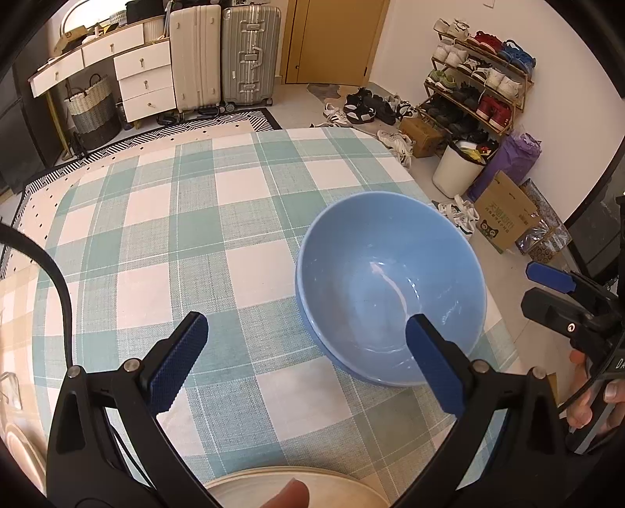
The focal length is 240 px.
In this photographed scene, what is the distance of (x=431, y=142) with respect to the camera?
1.607m

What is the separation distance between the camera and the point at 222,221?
0.386 metres

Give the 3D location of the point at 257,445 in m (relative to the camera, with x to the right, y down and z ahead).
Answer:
(-0.058, 0.238, 0.203)

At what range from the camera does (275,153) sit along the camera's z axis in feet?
1.681

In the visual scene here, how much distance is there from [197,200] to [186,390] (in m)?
0.320

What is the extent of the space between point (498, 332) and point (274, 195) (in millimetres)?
509

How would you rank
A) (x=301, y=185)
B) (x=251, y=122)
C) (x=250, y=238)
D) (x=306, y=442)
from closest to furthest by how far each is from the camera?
(x=306, y=442) → (x=250, y=238) → (x=301, y=185) → (x=251, y=122)

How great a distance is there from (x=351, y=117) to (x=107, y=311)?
2.031 meters

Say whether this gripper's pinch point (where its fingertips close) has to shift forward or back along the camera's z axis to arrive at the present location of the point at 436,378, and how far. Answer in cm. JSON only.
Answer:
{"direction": "back", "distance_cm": 5.6}

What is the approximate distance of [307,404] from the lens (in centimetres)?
24.0

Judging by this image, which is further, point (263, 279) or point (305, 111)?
point (305, 111)

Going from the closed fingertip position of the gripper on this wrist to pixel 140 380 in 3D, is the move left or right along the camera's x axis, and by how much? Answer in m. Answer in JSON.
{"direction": "left", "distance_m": 0.057}

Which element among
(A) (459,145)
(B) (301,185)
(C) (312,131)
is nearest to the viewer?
(B) (301,185)

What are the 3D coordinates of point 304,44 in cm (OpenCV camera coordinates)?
(-1.5, -203.0, 181.1)

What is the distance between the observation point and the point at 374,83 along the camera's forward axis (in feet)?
7.989

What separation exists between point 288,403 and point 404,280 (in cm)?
21.6

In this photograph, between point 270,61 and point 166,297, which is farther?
point 270,61

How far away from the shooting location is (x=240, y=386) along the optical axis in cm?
24.7

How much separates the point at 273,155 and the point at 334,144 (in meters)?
0.164

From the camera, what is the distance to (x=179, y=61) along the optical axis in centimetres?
115.3

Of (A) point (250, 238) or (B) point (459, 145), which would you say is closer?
(A) point (250, 238)

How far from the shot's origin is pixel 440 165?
141.2cm

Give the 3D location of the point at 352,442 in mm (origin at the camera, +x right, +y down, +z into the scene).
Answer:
(56, 242, 213)

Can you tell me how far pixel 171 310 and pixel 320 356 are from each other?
0.213 meters

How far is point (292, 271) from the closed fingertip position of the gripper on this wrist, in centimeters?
22.4

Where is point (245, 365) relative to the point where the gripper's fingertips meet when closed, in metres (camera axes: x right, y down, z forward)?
(-0.075, 0.117, 0.133)

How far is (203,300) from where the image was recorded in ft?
1.002
